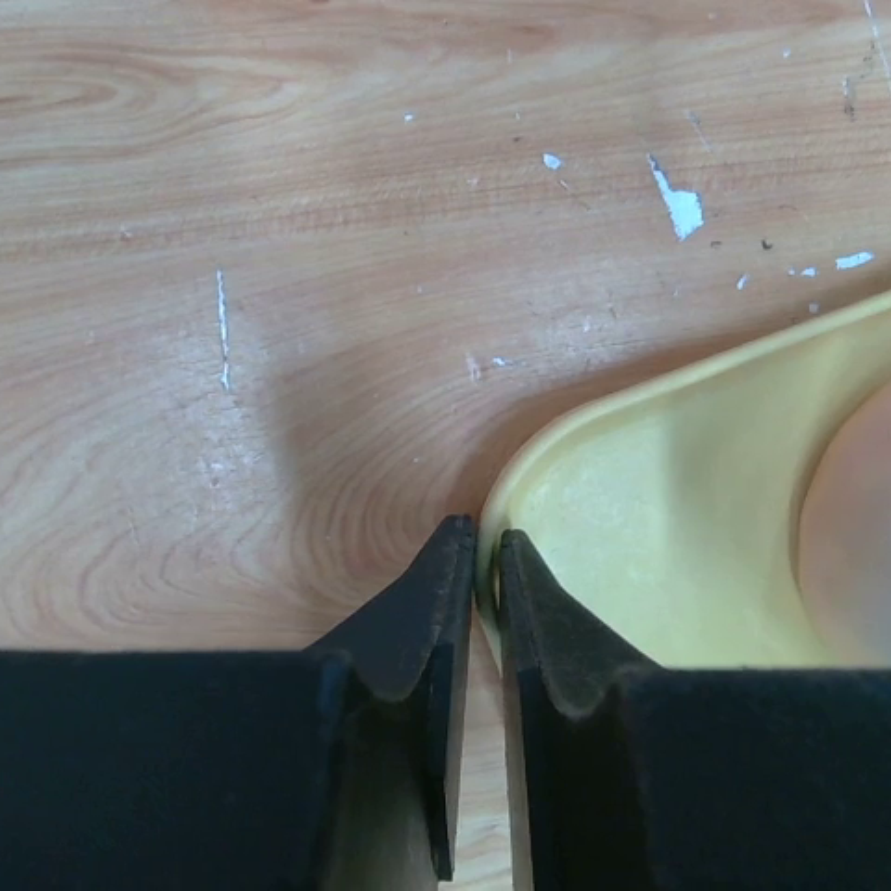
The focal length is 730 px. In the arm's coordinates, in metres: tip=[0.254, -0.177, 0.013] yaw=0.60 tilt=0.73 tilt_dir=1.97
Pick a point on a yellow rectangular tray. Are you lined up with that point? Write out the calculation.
Yellow rectangular tray: pixel (658, 496)
Going straight down, the gripper lands at: (479, 536)
Offset right in the image ≈ 0.038 m
Offset up in the image ≈ 0.009 m
Image right, in the arm's axes = (cos(yaw), sin(yaw)) = (cos(0.60), sin(0.60)) = (0.825, 0.565)
Image up, in the arm's axes = (-sin(yaw), cos(yaw)) = (-0.565, 0.825)
Move = offset right × image right + offset up × image up = 0.038 × (0.825, 0.565) + 0.009 × (-0.565, 0.825) = (0.026, 0.029) m
New position = tip + move = (0.254, -0.177) + (0.026, 0.029) = (0.280, -0.148) m
Length of the move = √(0.026² + 0.029²) = 0.039 m
Lined up (within 0.02 m)? 0.039 ≥ 0.02, so no
